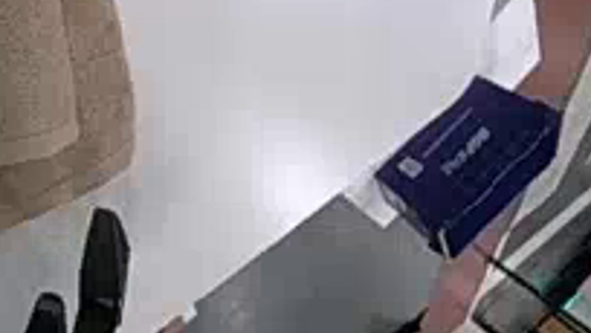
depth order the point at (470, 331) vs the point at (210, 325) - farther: The point at (470, 331).
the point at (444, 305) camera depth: 5.64 m.
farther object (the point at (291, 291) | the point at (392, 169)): The point at (291, 291).
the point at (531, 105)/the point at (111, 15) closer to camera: The point at (111, 15).
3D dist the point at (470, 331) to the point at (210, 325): 4.38 m.
